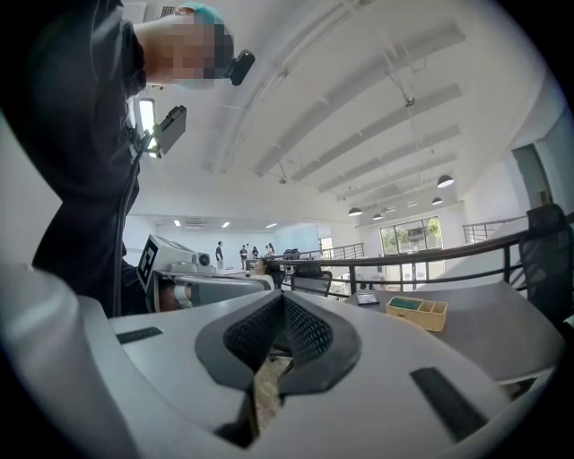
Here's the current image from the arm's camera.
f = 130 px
- The surface at (351, 160) — depth?
- About 3.89 meters.
- How far is the surface at (195, 211) from where the picture was taken?
- About 2.80 meters.
- Are the camera and the surface at (274, 190) separated by more than 3 meters?
- Yes.
- Depth reading at the surface at (401, 148)?
- About 3.05 meters.
- i need the depth for the surface at (249, 167)
- About 3.72 meters.
- Estimate, in the real 3D scene, the distance from the surface at (353, 125) to the surface at (249, 167).
- About 2.98 meters.
- Please report the distance between the lens and the surface at (360, 169).
- About 4.20 meters.
